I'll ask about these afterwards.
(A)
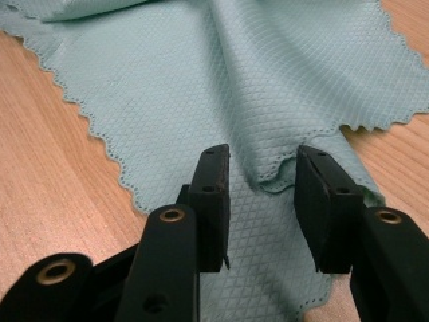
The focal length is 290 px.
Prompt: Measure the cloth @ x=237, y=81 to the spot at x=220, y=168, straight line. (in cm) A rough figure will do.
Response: ~5cm.

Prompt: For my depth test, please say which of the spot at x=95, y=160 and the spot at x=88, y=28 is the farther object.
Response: The spot at x=88, y=28.

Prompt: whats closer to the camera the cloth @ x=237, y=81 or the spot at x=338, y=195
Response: The spot at x=338, y=195.

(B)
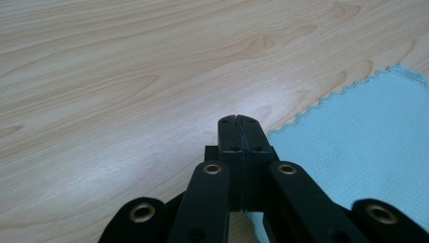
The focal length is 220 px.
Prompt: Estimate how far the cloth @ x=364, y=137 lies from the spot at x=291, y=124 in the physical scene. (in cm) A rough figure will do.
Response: ~6cm.

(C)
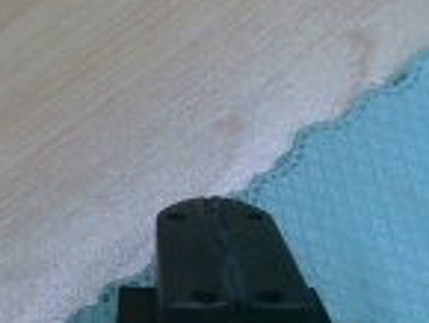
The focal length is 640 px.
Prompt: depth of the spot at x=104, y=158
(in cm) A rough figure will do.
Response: ~12cm.

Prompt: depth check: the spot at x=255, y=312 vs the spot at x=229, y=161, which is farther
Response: The spot at x=229, y=161.

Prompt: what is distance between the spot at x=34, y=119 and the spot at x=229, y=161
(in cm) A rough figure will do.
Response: ~4cm.

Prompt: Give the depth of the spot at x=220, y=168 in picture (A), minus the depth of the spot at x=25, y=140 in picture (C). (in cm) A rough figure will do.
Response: -4cm.

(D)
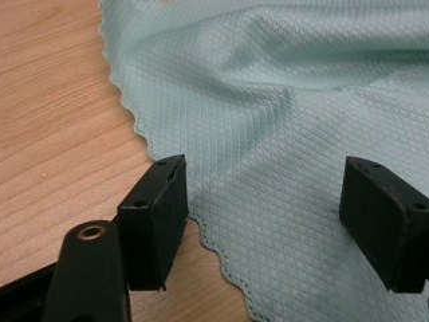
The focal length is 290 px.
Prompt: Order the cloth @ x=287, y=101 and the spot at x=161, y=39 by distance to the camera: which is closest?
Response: The cloth @ x=287, y=101.

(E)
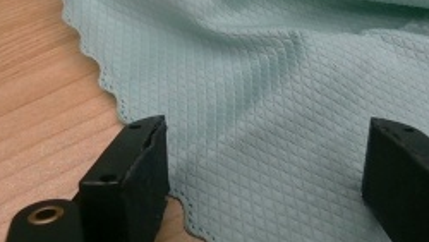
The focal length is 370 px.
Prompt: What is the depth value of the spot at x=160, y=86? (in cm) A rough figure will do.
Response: ~11cm.

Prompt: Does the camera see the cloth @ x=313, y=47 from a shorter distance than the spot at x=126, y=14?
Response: Yes.

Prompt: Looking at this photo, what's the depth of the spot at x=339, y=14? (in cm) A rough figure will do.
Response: ~13cm.

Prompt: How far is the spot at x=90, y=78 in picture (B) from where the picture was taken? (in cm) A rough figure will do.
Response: ~17cm.

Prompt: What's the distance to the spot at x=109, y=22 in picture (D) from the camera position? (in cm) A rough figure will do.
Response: ~15cm.

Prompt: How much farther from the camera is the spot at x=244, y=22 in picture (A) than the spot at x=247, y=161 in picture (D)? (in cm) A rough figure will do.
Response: 3cm.

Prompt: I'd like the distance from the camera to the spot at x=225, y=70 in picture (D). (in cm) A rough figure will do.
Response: ~13cm.

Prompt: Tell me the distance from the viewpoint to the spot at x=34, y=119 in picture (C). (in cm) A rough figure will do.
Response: ~13cm.

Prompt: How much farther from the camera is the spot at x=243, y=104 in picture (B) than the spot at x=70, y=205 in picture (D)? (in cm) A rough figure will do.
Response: 6cm.

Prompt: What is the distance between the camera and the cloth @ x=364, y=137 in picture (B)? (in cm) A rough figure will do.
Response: ~17cm.

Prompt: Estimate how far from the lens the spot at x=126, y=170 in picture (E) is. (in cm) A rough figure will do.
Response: ~7cm.

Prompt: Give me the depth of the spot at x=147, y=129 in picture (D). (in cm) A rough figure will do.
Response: ~12cm.

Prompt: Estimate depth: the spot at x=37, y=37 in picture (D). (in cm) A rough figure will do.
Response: ~17cm.

